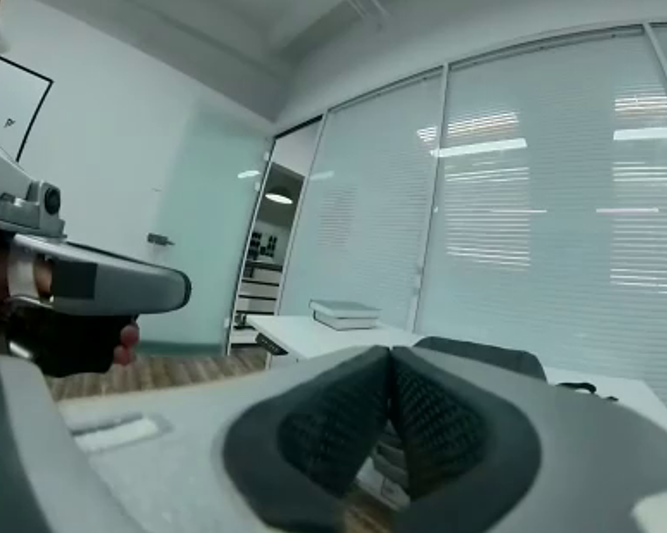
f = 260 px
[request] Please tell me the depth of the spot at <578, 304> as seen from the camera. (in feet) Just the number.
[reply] 2.1
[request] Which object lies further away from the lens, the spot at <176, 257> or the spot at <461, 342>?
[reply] spot at <176, 257>
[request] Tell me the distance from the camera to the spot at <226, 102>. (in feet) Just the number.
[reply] 7.6
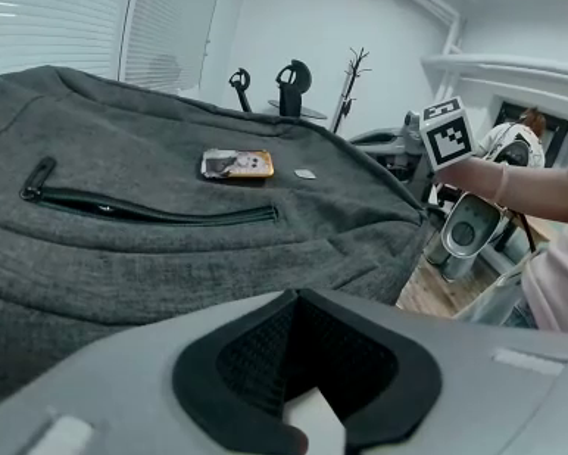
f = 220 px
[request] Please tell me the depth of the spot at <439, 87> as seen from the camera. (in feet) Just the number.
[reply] 8.5
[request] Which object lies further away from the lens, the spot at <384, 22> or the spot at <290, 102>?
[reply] spot at <384, 22>
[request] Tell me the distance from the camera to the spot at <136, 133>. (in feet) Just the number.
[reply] 0.6
